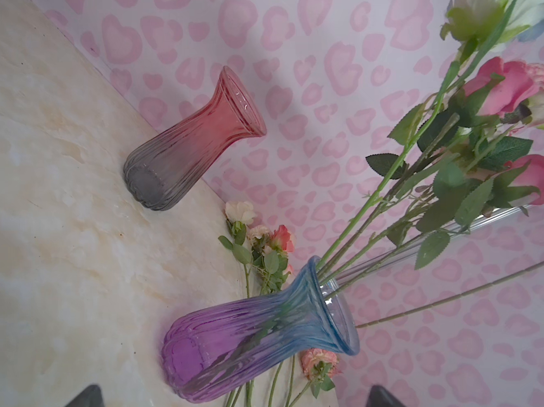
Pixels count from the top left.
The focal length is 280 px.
With a dark bar growing down from the image's top, would the empty red-to-grey vase located at (x=189, y=146) stay uncovered longer than the purple-blue vase located at (x=254, y=338)? -> no
Measuring sideways from the empty red-to-grey vase located at (x=189, y=146), which edge of the frame, left or right, could a ruler reach only in the longest distance? -> right
